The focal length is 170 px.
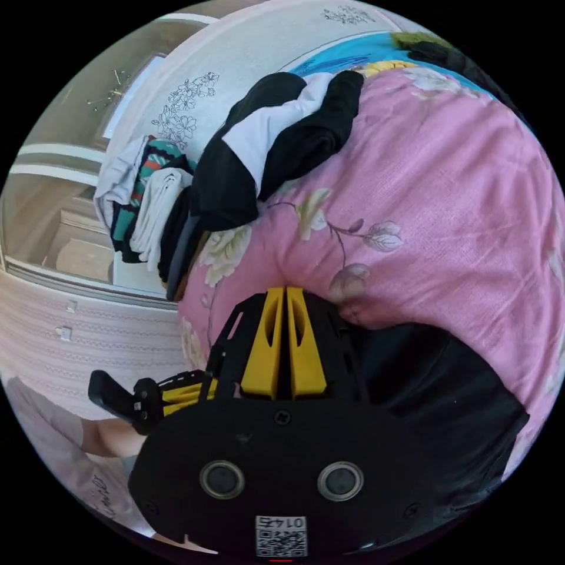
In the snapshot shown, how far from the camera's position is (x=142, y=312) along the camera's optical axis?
1.39 meters

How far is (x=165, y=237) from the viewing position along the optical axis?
340 millimetres

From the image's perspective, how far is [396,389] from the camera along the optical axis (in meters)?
0.07

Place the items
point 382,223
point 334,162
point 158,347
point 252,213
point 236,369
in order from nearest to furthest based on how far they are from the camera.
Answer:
point 236,369 → point 382,223 → point 334,162 → point 252,213 → point 158,347

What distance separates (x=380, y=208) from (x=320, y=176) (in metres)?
0.07

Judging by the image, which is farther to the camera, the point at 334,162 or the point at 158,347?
the point at 158,347

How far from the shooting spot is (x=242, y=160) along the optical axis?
5.26 inches

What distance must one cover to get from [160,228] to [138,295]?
149.9cm

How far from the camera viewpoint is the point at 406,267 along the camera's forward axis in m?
0.08

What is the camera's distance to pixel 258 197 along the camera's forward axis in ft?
0.62

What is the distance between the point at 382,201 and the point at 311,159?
0.09m

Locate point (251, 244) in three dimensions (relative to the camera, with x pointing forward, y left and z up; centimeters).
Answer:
(19.4, 3.5, 5.3)

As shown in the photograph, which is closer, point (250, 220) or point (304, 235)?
point (304, 235)

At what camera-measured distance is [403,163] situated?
0.08m

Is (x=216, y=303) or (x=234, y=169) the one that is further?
(x=216, y=303)

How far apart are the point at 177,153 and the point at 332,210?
0.53 m

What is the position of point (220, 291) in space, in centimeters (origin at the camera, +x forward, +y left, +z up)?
(22.0, 8.2, -0.4)

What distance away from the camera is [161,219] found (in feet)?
1.09

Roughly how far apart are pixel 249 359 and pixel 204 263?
0.25 m

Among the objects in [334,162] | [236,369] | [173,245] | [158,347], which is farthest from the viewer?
[158,347]

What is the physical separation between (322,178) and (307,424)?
175 millimetres

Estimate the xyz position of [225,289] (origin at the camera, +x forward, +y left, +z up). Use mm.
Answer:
(214, 72, -1)

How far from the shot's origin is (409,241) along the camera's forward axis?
77 mm
